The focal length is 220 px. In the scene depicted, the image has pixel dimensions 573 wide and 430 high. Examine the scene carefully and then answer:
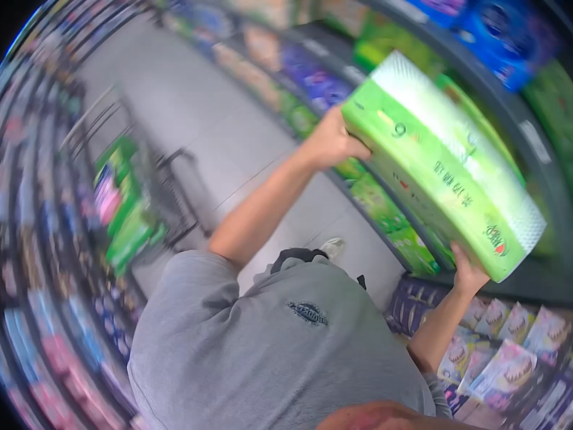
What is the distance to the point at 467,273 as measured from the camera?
0.225m

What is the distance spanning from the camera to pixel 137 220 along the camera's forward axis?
0.748 metres

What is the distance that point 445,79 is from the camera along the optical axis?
1.206 feet

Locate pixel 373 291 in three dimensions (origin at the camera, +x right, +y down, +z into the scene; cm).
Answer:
(64.5, 57.1, 149.2)

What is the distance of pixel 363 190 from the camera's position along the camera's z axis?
3.779 feet

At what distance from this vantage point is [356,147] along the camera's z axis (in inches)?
9.56

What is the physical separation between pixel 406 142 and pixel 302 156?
5.28 inches

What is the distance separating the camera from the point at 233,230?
12.53 inches

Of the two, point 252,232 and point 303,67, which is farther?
point 303,67

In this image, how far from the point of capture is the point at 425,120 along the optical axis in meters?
0.173

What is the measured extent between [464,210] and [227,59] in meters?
1.811

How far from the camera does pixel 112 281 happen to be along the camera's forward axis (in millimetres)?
1133

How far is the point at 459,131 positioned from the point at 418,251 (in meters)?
1.030

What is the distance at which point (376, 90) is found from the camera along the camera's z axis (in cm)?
18.4

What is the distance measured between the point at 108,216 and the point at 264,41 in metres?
1.190

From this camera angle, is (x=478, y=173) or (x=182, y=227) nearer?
(x=478, y=173)

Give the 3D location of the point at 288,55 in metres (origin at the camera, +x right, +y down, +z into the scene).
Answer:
(-0.005, -0.803, 0.901)

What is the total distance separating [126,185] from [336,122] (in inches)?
41.39

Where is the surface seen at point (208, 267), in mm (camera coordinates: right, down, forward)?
(-103, 69, 275)

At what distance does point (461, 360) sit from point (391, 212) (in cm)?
79.0

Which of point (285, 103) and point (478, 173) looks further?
point (285, 103)

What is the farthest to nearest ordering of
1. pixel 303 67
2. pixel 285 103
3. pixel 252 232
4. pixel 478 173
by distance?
1. pixel 285 103
2. pixel 303 67
3. pixel 252 232
4. pixel 478 173

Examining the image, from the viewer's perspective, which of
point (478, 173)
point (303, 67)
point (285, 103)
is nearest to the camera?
point (478, 173)
